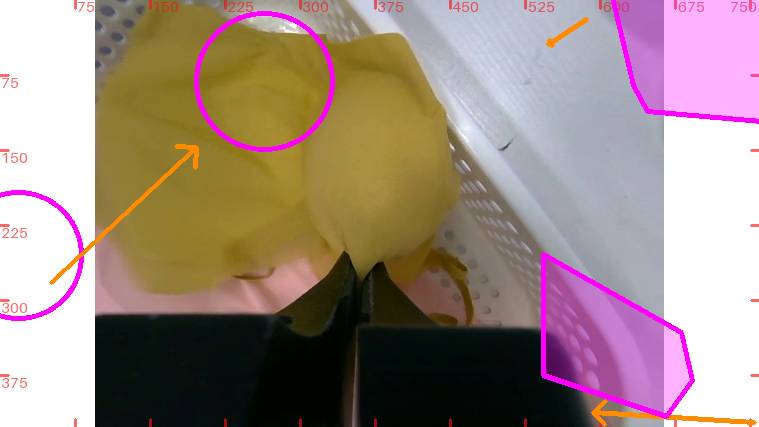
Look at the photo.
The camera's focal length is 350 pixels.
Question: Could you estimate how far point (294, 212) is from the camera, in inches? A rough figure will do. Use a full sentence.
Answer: The z-distance from the camera to point (294, 212) is 7 in.

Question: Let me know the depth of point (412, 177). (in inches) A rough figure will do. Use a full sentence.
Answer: From where the picture was taken, point (412, 177) is about 5 in away.

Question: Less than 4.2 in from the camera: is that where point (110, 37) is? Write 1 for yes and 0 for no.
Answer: 0

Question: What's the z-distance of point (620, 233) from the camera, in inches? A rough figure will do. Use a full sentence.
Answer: The camera's distance to point (620, 233) comes out to 8 in.

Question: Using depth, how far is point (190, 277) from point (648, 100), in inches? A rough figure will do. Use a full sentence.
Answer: Point (190, 277) and point (648, 100) sit about 11 in from each other.

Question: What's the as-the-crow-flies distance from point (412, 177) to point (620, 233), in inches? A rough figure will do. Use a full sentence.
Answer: Point (412, 177) and point (620, 233) sit about 7 in from each other.

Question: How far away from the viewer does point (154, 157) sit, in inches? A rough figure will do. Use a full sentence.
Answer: Looking through the camera, point (154, 157) is about 7 in away.

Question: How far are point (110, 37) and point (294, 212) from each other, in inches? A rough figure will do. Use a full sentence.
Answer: As the crow flies, point (110, 37) to point (294, 212) is 6 in.

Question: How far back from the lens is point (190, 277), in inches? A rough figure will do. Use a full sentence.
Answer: Point (190, 277) lies at roughly 8 in from the camera.

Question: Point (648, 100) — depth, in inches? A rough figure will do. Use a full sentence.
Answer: From the look of it, point (648, 100) is 8 in from the camera.

